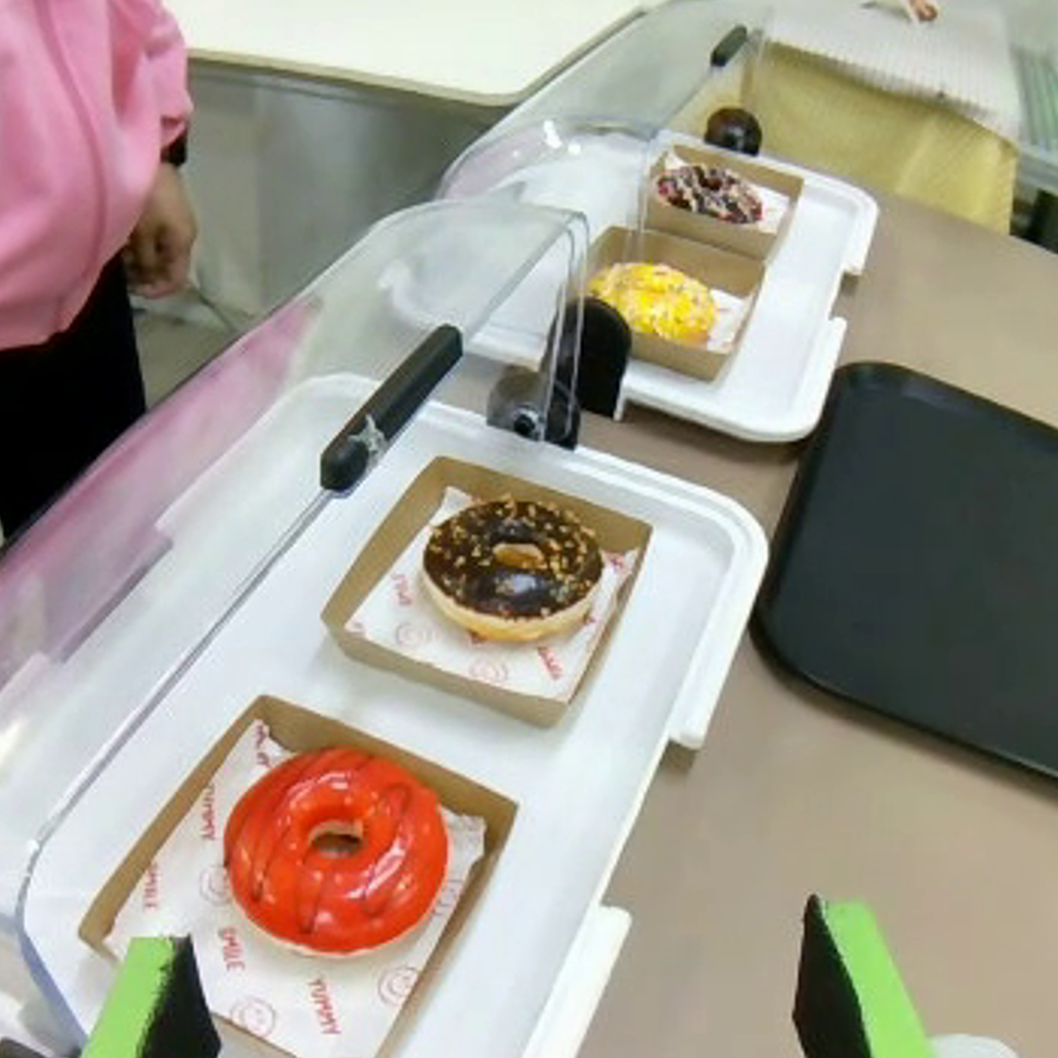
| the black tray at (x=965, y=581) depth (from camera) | 62 cm |
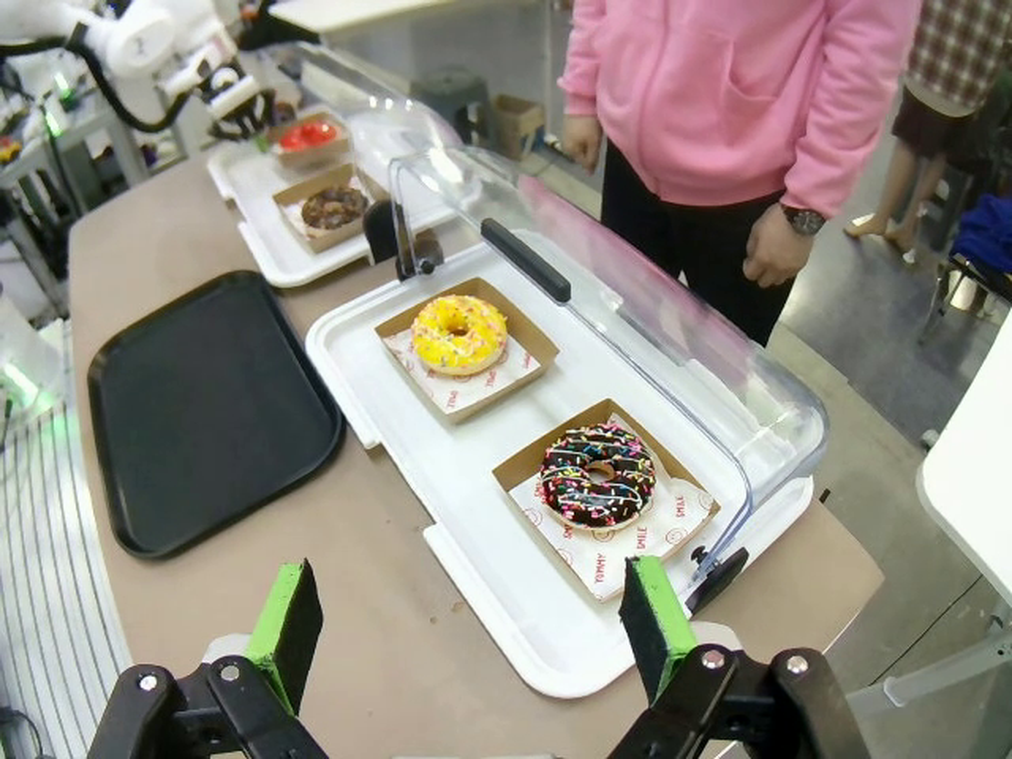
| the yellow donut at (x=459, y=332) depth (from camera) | 55 cm |
